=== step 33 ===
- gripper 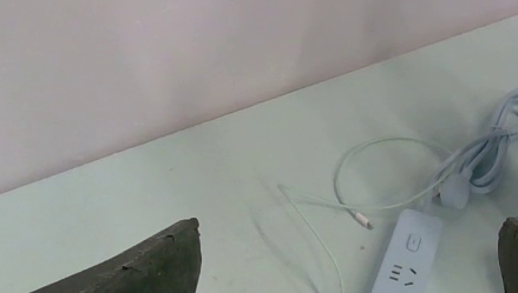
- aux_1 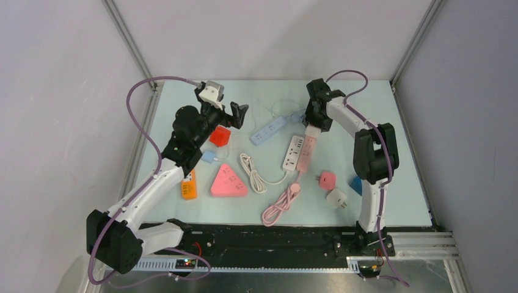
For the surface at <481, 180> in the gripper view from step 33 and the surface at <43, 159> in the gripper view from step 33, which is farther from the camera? the surface at <43, 159> in the gripper view from step 33
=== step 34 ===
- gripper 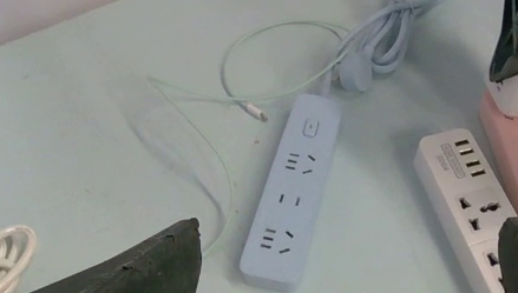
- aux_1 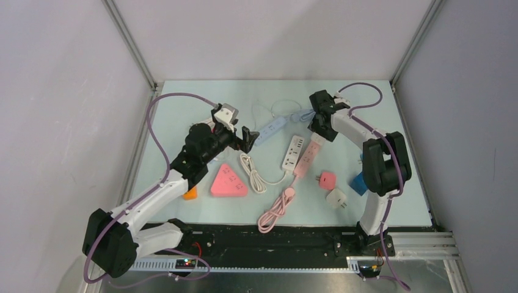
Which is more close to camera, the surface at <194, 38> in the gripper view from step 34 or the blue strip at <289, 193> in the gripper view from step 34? the blue strip at <289, 193> in the gripper view from step 34
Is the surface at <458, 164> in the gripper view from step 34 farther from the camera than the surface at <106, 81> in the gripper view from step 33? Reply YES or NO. NO
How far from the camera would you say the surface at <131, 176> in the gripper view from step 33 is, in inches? 24 inches
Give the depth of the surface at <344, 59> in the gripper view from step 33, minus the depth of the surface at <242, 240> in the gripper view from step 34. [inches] 10 inches
